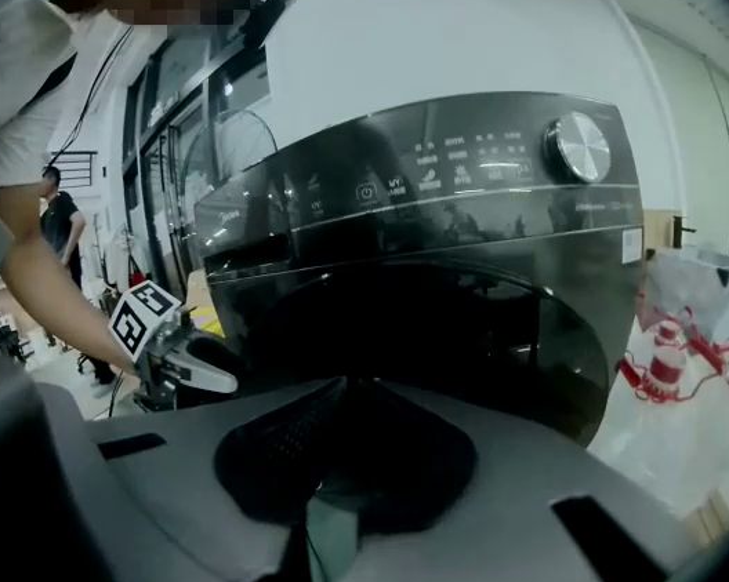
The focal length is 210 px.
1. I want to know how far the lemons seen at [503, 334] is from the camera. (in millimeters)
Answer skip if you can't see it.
skip
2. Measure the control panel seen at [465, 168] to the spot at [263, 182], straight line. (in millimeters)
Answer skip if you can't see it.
220 mm
